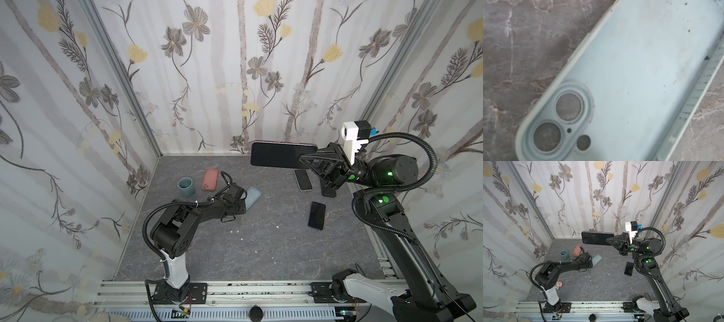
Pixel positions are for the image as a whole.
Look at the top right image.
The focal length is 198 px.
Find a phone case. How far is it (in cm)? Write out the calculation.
Location: (634, 77)
Edges: (584, 39), (691, 117)
Size in pixels = sqrt((691 - 584)^2 + (117 - 39)^2) = 132 px
Physical size: about 8.3 cm
Depth = focal length * physical size / size in pixels = 198 * 8.3 / 132 = 12.5 cm
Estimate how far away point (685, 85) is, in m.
0.127
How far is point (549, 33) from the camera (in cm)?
10.4
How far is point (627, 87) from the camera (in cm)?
11.5
